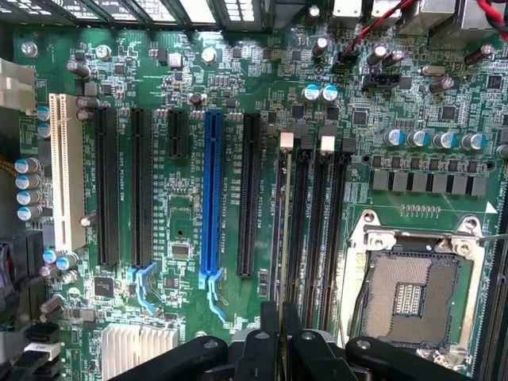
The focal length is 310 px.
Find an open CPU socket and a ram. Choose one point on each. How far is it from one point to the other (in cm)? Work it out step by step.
Open CPU socket: at (409, 294), depth ≈ 18.0 cm
Ram: at (283, 239), depth ≈ 17.6 cm
Gap across the image ≈ 8.1 cm
Depth gap = 18.0 − 17.6 = 0.4 cm
Straight-line distance = √(gap across the image² + depth gap²) = √(8.1² + 0.4²) = 8.1 cm
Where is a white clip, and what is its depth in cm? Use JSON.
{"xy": [287, 143], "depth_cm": 15.4}
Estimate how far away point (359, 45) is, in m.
0.163
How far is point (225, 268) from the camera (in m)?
0.186
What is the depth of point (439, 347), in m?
0.183
